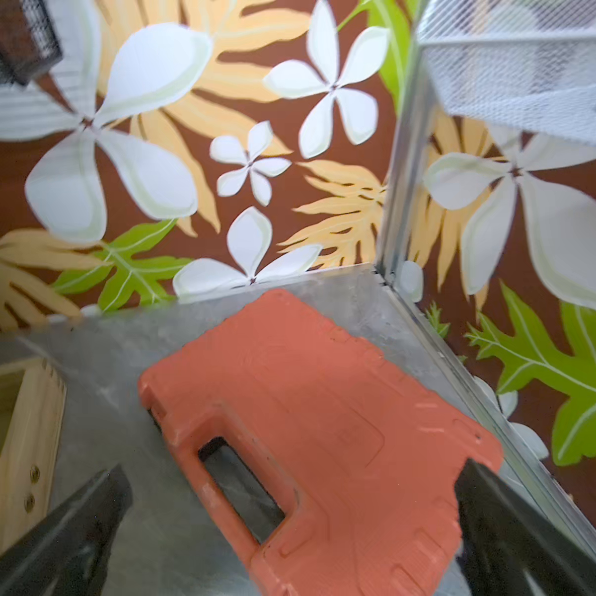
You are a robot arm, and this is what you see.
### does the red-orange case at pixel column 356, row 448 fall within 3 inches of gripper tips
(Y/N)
N

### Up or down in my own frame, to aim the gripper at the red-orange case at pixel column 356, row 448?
down

